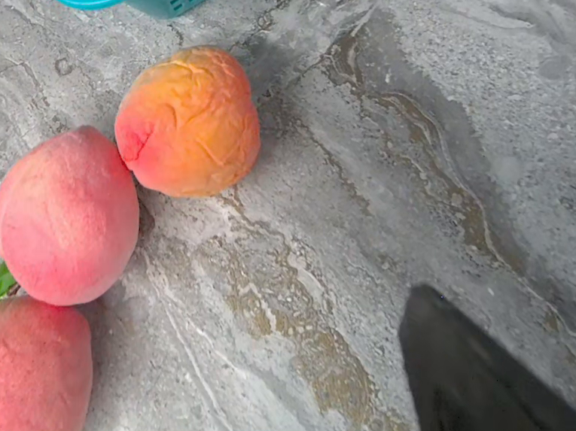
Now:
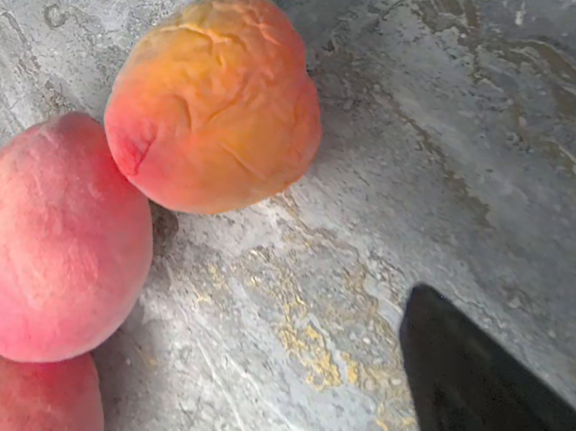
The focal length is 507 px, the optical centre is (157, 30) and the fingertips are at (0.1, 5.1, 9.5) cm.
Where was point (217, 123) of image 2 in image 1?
[193, 124]
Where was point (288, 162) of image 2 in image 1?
[238, 157]
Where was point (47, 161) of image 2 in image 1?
[74, 150]
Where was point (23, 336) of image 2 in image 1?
[51, 270]
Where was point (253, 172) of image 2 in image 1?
[215, 160]
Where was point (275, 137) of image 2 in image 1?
[230, 137]
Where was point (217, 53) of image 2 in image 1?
[195, 79]
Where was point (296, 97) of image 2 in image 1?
[244, 112]
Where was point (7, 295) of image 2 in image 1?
[43, 237]
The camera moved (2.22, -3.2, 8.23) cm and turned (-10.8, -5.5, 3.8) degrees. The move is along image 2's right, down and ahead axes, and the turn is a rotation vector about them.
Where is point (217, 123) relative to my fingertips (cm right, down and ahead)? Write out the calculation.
Same point in image 1: (193, 124)
Lens distortion: small
With the camera's turn undone = (193, 124) rotated by (10.8, 5.5, -3.8) degrees = (244, 24)
Disparity in y = 24 - 123 = -99 px
Pixels from centre = 24 - 30 = -6 px
Depth = (focal length × move down - pixels from centre × move ahead) / disparity = (507 × (-3.2) - (-6) × 8.23) / (-99) = (-1622.4 - (-49.38)) / (-99) = -1573.02 / (-99) = 15.9 cm
Right of the camera ≈ 1.9 cm
Down from the camera ≈ 2.7 cm
Offset = (right, down, depth) - fingertips = (1.9, 2.7, 15.9) - (0.1, 5.1, 9.5) = (1.8, -2.4, 6.4) cm
Between the fingers? no
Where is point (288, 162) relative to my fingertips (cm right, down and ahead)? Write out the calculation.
Same point in image 1: (238, 157)
Lens distortion: small
With the camera's turn undone = (238, 157) rotated by (10.8, 5.5, -3.8) degrees = (291, 53)
Disparity in y = 53 - 162 = -109 px
Pixels from centre = 53 - 30 = 23 px
Depth = (focal length × move down - pixels from centre × move ahead) / disparity = (507 × (-3.2) - 23 × 8.23) / (-109) = (-1622.4 - 189.29) / (-109) = -1811.69 / (-109) = 16.6 cm
Right of the camera ≈ 4.3 cm
Down from the camera ≈ 4.0 cm
Offset = (right, down, depth) - fingertips = (4.3, 4.0, 16.6) - (0.1, 5.1, 9.5) = (4.2, -1.1, 7.1) cm
Between the fingers? no
